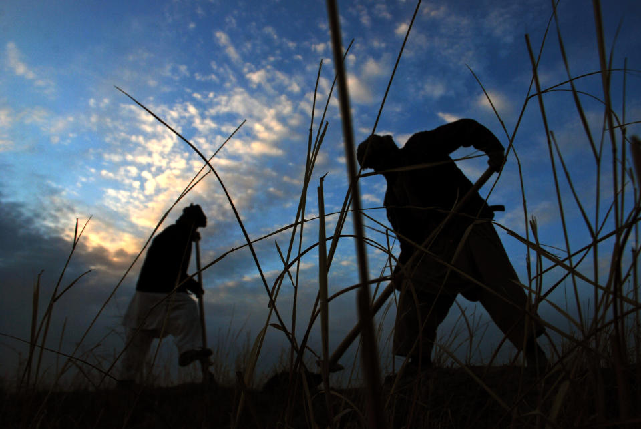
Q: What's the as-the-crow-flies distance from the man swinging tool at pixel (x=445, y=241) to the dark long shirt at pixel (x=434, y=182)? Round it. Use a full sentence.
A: A string stretched from the man swinging tool at pixel (x=445, y=241) to the dark long shirt at pixel (x=434, y=182) would measure 0.4 m.
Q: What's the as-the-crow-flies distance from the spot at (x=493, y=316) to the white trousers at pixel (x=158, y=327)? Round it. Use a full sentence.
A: A string stretched from the spot at (x=493, y=316) to the white trousers at pixel (x=158, y=327) would measure 2.5 m.
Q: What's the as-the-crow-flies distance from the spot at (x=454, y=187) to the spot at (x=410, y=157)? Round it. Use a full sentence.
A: A string stretched from the spot at (x=454, y=187) to the spot at (x=410, y=157) would measure 0.3 m.
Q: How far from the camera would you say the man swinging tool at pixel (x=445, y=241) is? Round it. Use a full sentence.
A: The z-distance from the camera to the man swinging tool at pixel (x=445, y=241) is 2.7 m.
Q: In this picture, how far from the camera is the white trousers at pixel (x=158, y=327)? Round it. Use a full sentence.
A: In camera coordinates, the white trousers at pixel (x=158, y=327) has a depth of 3.6 m.
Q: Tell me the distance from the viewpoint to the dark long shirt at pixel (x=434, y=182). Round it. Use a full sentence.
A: Seen from the camera, the dark long shirt at pixel (x=434, y=182) lies at a depth of 2.8 m.
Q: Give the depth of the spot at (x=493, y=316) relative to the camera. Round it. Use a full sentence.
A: From where the picture was taken, the spot at (x=493, y=316) is about 2.5 m away.
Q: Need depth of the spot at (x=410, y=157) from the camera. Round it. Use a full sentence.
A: From the lens, the spot at (x=410, y=157) is about 2.9 m away.
